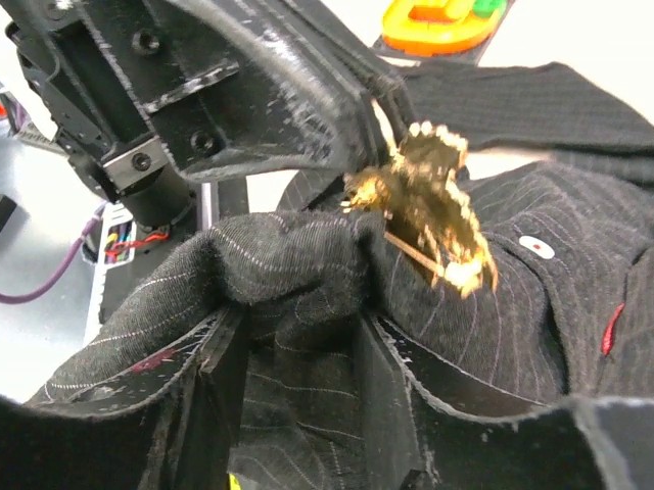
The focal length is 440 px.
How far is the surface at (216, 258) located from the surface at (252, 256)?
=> 1.3 cm
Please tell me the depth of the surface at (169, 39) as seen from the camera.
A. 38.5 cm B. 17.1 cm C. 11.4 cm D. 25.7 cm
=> C. 11.4 cm
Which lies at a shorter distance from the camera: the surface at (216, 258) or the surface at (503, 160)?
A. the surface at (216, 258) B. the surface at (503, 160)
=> A. the surface at (216, 258)
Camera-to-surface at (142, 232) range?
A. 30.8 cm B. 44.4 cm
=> B. 44.4 cm
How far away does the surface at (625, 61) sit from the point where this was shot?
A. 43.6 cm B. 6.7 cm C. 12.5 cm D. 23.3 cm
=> A. 43.6 cm
